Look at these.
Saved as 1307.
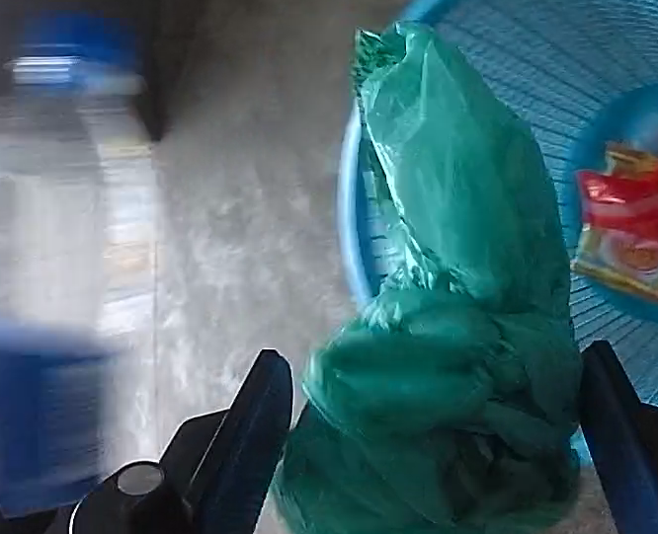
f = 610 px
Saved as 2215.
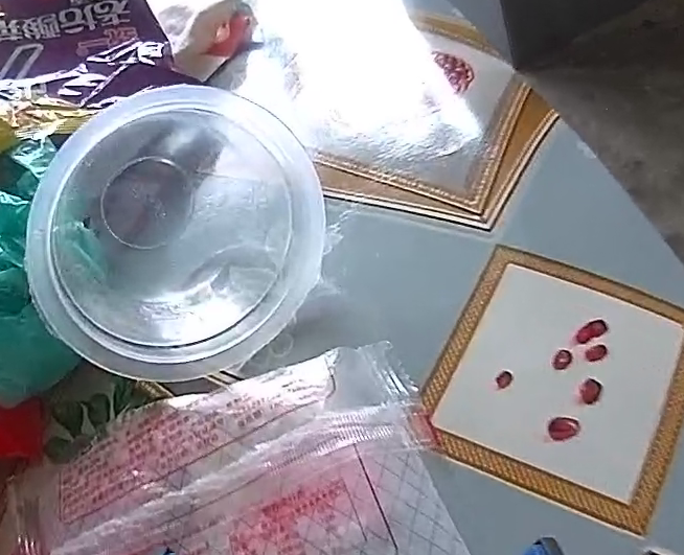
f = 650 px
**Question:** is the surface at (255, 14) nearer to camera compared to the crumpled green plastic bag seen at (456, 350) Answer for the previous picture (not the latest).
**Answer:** no

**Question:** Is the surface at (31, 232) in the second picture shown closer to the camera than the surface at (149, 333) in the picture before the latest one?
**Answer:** yes

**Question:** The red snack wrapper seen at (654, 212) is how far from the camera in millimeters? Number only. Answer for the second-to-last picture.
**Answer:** 373

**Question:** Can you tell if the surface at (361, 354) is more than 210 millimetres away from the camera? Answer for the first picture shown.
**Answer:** no

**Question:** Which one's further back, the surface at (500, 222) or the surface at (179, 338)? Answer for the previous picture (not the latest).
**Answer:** surface at (179, 338)

